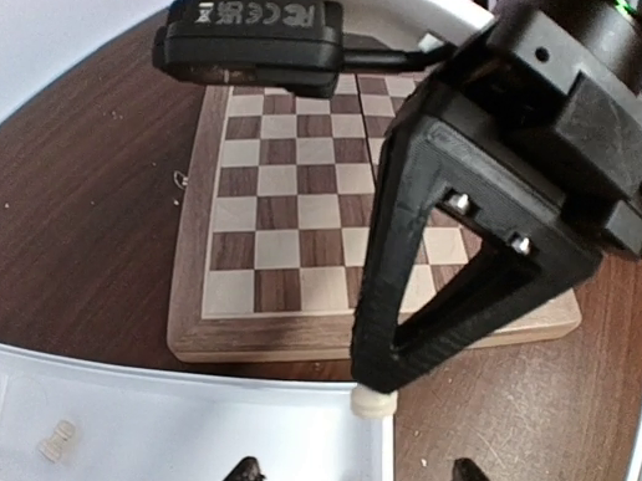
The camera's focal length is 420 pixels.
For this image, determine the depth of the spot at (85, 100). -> 0.404 metres
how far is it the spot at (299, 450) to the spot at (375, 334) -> 0.151 metres
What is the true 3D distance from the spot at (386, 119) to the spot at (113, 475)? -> 0.346 metres
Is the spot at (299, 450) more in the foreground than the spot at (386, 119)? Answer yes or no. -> yes
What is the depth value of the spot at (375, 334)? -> 0.118 metres
